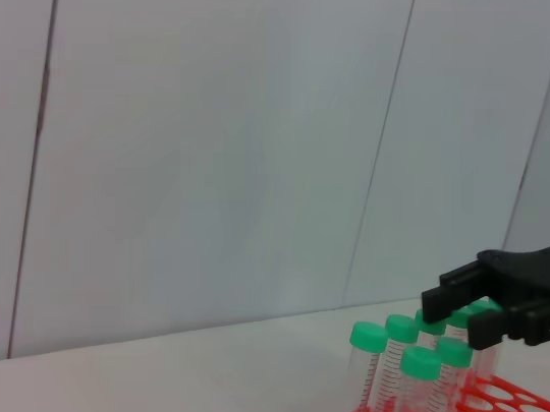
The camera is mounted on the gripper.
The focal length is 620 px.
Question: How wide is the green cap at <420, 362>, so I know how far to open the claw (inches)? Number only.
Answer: 0.8

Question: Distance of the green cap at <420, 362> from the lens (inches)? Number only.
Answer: 12.8

